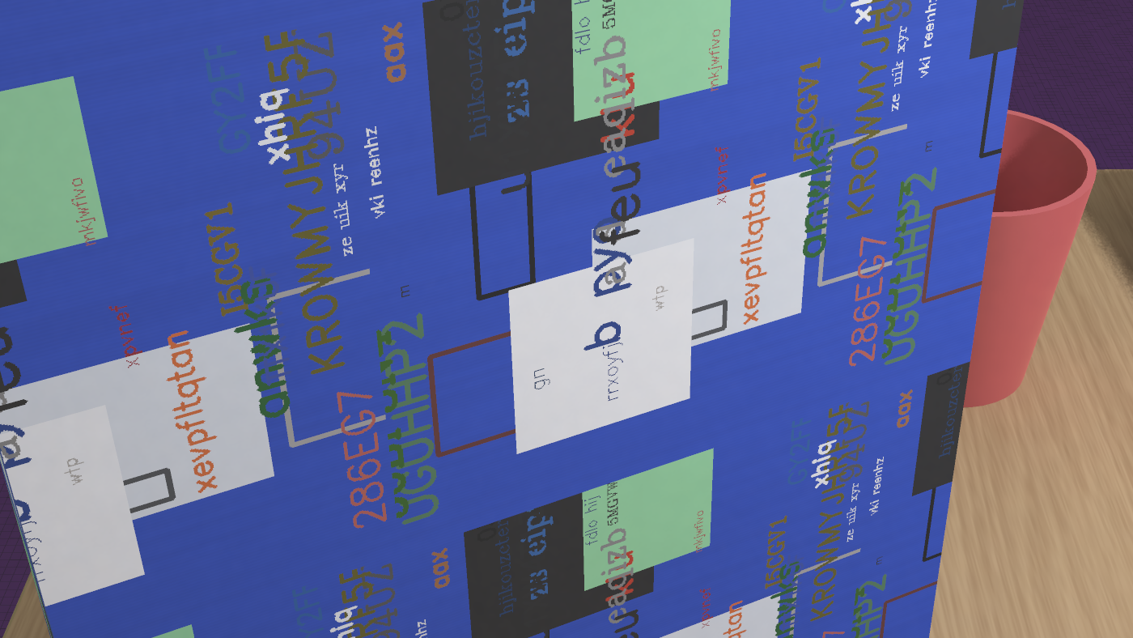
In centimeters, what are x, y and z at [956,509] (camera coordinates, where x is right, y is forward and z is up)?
(13.2, 54.4, -6.5)

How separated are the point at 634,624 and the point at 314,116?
142 mm

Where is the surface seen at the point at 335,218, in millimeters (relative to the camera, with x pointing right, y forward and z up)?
(-36, 250, 16)

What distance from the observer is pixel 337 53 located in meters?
0.236

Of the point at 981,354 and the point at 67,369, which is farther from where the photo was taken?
the point at 981,354

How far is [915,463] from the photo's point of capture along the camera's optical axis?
1.140ft

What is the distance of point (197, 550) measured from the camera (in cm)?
27.2

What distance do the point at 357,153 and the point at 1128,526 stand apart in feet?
1.232

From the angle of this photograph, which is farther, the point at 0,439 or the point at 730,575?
the point at 730,575

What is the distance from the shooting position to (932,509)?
359 mm

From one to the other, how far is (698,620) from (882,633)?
0.187 feet

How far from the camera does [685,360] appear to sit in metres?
0.300

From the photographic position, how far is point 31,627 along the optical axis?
50.8 cm

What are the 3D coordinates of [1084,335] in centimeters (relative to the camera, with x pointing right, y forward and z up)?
(20.2, 62.6, -0.6)

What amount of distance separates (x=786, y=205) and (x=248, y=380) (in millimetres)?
102

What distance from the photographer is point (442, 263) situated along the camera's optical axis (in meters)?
0.264

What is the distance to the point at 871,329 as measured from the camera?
31.9 centimetres

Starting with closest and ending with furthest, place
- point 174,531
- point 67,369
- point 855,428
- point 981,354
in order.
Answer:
1. point 67,369
2. point 174,531
3. point 855,428
4. point 981,354

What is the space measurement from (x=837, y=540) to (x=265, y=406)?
14.3cm

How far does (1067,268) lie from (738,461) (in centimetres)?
38.9

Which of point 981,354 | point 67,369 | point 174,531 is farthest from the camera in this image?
point 981,354

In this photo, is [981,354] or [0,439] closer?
[0,439]

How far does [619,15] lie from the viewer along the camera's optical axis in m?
0.255
